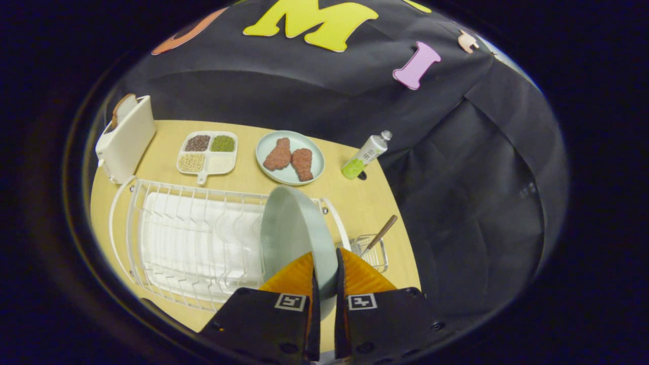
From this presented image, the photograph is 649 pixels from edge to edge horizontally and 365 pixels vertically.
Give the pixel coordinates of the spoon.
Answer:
(381,234)

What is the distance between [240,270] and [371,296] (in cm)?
29.3

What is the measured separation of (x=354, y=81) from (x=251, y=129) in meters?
0.42

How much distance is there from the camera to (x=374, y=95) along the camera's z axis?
0.55m

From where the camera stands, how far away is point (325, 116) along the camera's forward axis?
23.92 inches

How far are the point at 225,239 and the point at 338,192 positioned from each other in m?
0.35

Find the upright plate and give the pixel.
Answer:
(293, 233)

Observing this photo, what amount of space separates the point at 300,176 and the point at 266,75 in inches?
15.93

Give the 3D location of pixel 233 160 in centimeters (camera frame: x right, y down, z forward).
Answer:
(-25.6, -8.2, 38.0)

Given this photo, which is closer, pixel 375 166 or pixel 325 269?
pixel 325 269

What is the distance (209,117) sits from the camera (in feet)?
1.41

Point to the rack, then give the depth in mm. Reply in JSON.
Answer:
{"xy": [198, 243], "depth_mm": 227}

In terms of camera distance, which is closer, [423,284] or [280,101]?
[280,101]

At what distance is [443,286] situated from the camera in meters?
0.60

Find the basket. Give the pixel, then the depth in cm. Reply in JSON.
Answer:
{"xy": [373, 253], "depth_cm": 41.5}

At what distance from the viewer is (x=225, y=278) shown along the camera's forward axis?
216 mm

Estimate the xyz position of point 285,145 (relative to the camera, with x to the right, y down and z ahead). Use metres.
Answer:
(-0.136, -0.151, 0.487)

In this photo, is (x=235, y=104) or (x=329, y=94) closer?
(x=235, y=104)

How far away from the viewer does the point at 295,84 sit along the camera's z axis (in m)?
0.44

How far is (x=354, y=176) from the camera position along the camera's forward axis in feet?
1.75

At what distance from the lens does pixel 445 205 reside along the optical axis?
72.3 cm
